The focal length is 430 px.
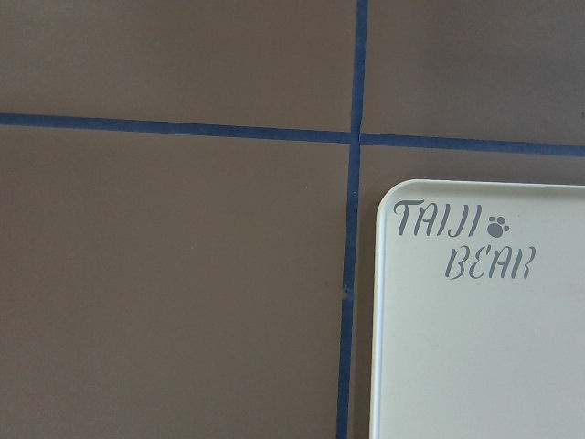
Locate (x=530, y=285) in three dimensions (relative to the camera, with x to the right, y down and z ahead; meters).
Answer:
(0.211, 0.057, 0.377)

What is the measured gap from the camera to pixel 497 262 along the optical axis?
0.376m

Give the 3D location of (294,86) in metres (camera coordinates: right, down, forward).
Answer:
(0.002, -0.117, 0.367)

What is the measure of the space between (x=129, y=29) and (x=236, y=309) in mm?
255

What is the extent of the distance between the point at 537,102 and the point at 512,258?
0.140 meters

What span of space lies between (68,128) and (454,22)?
1.136 feet

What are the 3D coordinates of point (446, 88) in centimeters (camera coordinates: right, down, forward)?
(13.5, -11.8, 37.4)

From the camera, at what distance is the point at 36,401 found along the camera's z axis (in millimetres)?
360

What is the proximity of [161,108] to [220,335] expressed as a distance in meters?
0.201

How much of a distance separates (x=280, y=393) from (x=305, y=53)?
296 mm

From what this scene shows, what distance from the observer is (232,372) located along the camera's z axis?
0.368 meters

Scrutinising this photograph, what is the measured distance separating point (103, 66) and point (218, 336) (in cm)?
25.0

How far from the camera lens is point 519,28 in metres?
0.376

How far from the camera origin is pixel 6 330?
0.358 m

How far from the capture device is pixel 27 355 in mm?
359

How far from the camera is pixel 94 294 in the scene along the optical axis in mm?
362

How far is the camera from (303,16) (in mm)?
367

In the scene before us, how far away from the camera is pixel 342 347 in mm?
372
